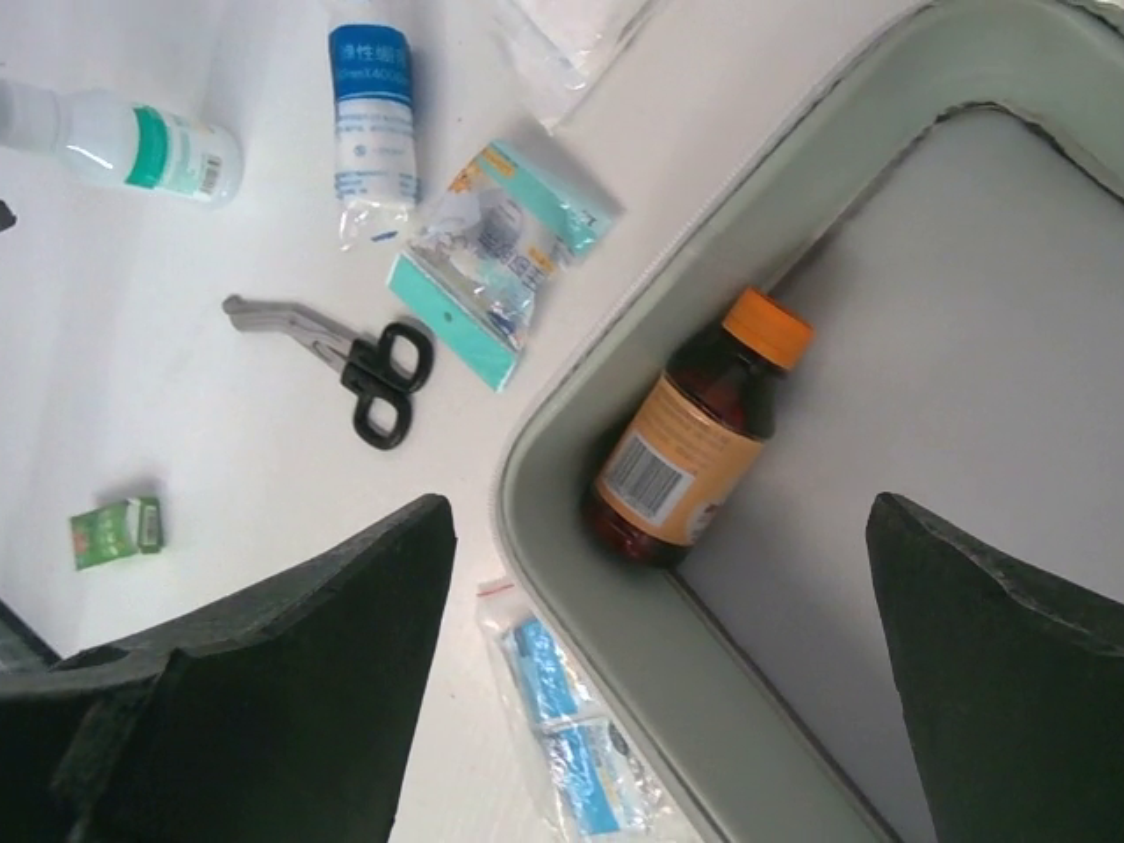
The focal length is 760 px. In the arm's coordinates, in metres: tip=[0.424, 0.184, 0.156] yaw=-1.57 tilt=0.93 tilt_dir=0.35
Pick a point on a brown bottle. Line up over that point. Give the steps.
Brown bottle: pixel (701, 429)
Going straight down, the gripper lands at: (820, 454)
Offset right in the picture ~ -0.030 m
Offset up in the picture ~ 0.010 m
Picture right, in the arm's axes = (cos(yaw), sin(yaw)) = (cos(-1.57), sin(-1.57)) = (0.001, -1.000)
Picture up, in the arm's axes = (-sin(yaw), cos(yaw)) = (1.000, 0.001)
Move = offset right * picture right + offset up * picture up = -0.030 * (0.001, -1.000) + 0.010 * (1.000, 0.001) = (0.010, 0.030) m
Target = tip + move = (0.424, 0.184) + (0.010, 0.030) = (0.434, 0.214) m
Distance to move = sqrt(0.010**2 + 0.030**2) = 0.032 m
Lined up before the move (within 0.02 m)? 0.032 >= 0.02, so no
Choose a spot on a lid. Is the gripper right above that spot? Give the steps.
Lid: pixel (763, 324)
Going straight down, the gripper lands at: (820, 454)
Offset right in the picture ~ -0.011 m
Offset up in the picture ~ 0.045 m
Picture right, in the arm's axes = (cos(yaw), sin(yaw)) = (cos(-1.57), sin(-1.57)) = (0.001, -1.000)
Picture up, in the arm's axes = (-sin(yaw), cos(yaw)) = (1.000, 0.001)
Move = offset right * picture right + offset up * picture up = -0.011 * (0.001, -1.000) + 0.045 * (1.000, 0.001) = (0.045, 0.011) m
Target = tip + move = (0.424, 0.184) + (0.045, 0.011) = (0.469, 0.195) m
Distance to move = sqrt(0.045**2 + 0.011**2) = 0.046 m
Lined up (within 0.02 m)? 0.046 >= 0.02, so no
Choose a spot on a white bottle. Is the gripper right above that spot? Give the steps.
White bottle: pixel (122, 141)
Going straight down, the gripper lands at: (820, 454)
Offset right in the picture ~ -0.317 m
Offset up in the picture ~ 0.141 m
Picture right, in the arm's axes = (cos(yaw), sin(yaw)) = (cos(-1.57), sin(-1.57)) = (0.001, -1.000)
Picture up, in the arm's axes = (-sin(yaw), cos(yaw)) = (1.000, 0.001)
Move = offset right * picture right + offset up * picture up = -0.317 * (0.001, -1.000) + 0.141 * (1.000, 0.001) = (0.141, 0.317) m
Target = tip + move = (0.424, 0.184) + (0.141, 0.317) = (0.565, 0.501) m
Distance to move = sqrt(0.141**2 + 0.317**2) = 0.347 m
Lined up (within 0.02 m)? 0.347 >= 0.02, so no
